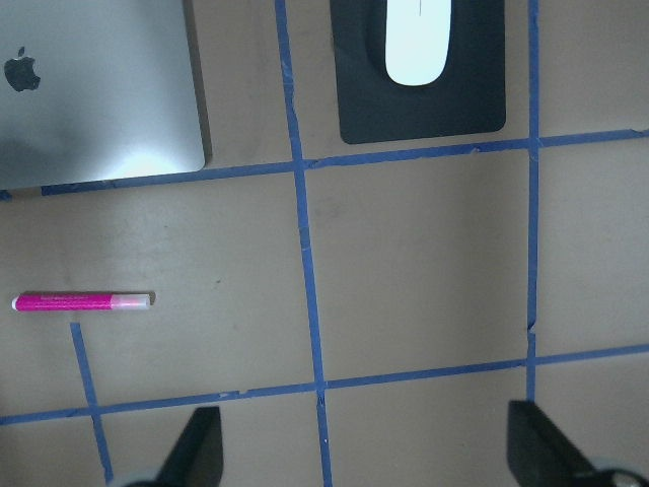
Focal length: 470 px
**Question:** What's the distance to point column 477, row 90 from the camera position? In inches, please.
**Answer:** Its depth is about 18.1 inches.

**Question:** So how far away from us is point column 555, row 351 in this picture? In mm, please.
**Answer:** I'd say 532 millimetres.

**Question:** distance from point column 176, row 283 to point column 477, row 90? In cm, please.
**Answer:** Around 35.7 centimetres.

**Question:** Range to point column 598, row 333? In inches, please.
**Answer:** 20.8 inches, roughly.

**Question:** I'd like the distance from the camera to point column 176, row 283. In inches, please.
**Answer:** The depth is 19.2 inches.

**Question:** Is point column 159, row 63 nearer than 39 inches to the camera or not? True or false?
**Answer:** true

